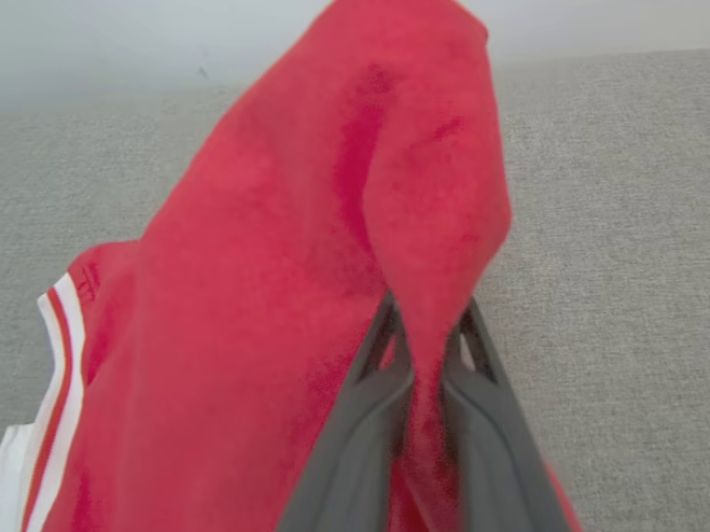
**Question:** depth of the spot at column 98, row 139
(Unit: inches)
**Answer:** 13.3 inches

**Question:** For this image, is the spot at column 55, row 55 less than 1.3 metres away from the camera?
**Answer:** yes

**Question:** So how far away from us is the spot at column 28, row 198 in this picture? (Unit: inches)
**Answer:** 12.2 inches

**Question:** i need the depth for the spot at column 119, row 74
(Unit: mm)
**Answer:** 536 millimetres

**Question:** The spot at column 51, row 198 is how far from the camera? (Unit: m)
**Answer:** 0.306 metres

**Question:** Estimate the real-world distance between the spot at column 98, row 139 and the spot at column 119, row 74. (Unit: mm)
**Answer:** 238 millimetres

